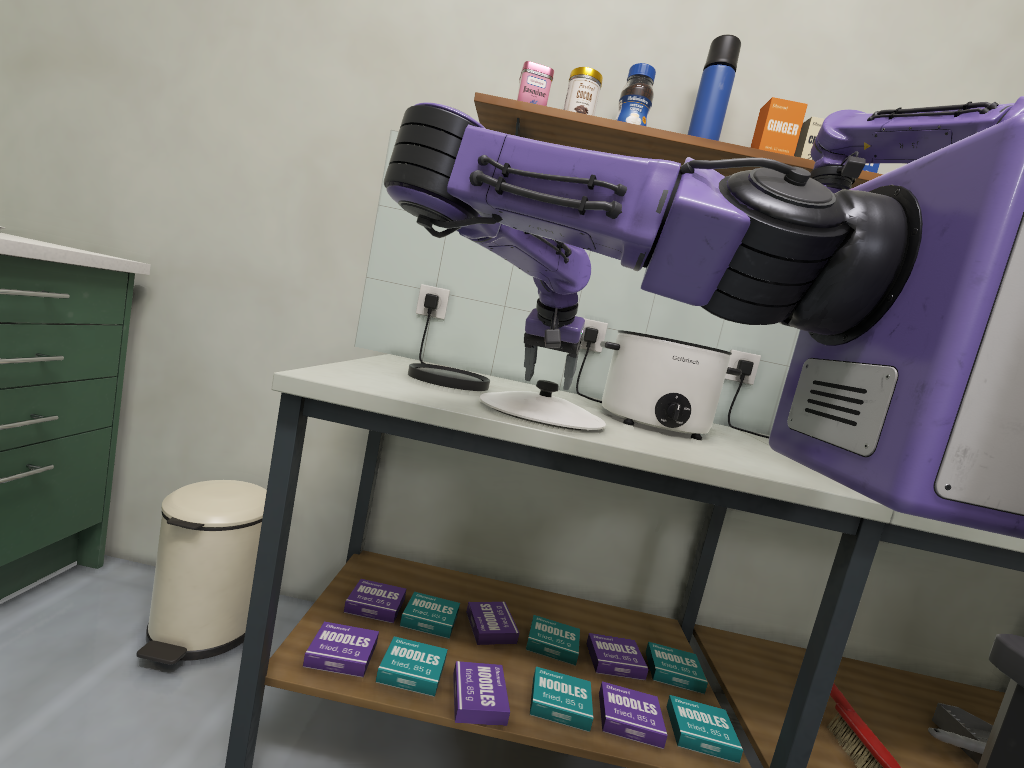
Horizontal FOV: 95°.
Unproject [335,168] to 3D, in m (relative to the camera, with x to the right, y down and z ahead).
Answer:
(-0.486, -0.594, 1.290)

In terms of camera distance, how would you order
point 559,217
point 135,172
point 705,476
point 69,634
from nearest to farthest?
point 559,217 → point 705,476 → point 69,634 → point 135,172

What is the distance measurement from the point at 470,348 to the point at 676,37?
973 mm

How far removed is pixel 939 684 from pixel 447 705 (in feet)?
4.622

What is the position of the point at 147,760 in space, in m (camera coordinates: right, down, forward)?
(-0.697, 0.720, 0.895)

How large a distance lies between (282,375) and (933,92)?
1689mm

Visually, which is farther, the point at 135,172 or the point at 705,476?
the point at 135,172

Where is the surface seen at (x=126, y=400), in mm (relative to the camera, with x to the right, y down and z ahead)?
(-1147, 49, 1392)

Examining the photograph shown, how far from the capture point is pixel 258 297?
134.0cm

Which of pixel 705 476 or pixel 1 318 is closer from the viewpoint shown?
pixel 705 476

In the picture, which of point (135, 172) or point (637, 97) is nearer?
point (637, 97)

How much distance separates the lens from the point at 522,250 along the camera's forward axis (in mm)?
603

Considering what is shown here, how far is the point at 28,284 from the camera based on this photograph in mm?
1033

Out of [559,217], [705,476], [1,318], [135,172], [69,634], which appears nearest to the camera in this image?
[559,217]

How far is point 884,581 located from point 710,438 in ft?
2.798

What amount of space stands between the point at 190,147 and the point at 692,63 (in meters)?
1.378

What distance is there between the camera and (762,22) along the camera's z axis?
3.944 ft

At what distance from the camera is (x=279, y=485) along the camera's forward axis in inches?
31.47

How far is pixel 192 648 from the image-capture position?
1133 mm

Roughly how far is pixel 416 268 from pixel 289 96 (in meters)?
0.571

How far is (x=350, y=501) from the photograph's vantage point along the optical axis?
139.7 cm

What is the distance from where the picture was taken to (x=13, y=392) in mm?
1049

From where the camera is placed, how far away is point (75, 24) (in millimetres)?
1276
